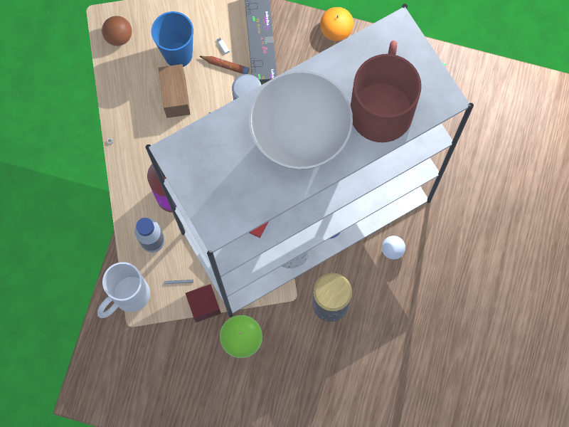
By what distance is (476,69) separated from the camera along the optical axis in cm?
211.5

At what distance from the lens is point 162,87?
6.722 ft

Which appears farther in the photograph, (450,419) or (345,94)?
(450,419)

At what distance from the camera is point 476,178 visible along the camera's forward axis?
206.0cm

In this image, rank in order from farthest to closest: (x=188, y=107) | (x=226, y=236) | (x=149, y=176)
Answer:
(x=188, y=107)
(x=149, y=176)
(x=226, y=236)

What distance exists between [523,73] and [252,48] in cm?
51.7

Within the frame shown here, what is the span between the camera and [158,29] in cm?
205.1

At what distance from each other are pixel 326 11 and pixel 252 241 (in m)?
0.610

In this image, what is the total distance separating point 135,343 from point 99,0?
1298mm

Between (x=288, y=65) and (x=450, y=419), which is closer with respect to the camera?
(x=450, y=419)

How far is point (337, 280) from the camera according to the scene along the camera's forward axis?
188.9 cm

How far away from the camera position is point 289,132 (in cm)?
154.6

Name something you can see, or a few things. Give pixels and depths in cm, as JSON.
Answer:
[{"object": "bowl", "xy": [300, 119], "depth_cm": 155.0}]

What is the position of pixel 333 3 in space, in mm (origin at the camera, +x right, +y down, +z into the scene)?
(132, -561, 2971)

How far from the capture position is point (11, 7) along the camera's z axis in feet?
9.765

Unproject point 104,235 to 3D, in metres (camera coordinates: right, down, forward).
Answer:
(-0.456, 0.055, 2.814)

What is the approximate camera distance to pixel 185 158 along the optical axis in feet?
5.058

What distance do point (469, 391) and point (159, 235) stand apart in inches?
24.14
